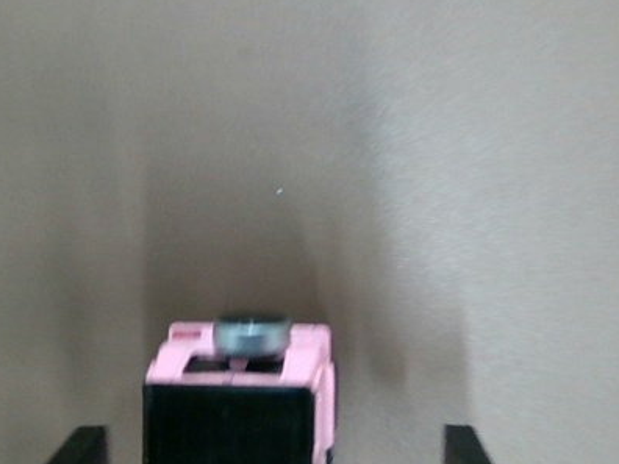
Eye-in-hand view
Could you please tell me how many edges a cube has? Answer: A cube has twelve edges.
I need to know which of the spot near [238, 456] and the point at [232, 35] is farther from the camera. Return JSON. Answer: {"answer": "point at [232, 35]"}
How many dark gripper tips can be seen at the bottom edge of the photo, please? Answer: There are two dark gripper tips at the bottom edge.
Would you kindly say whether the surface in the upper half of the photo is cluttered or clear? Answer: Mostly clear
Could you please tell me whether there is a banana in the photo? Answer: No, there is no banana in the photo.
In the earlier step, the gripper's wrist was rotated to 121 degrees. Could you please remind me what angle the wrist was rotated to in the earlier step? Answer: The wrist was rotated to 121 degrees.
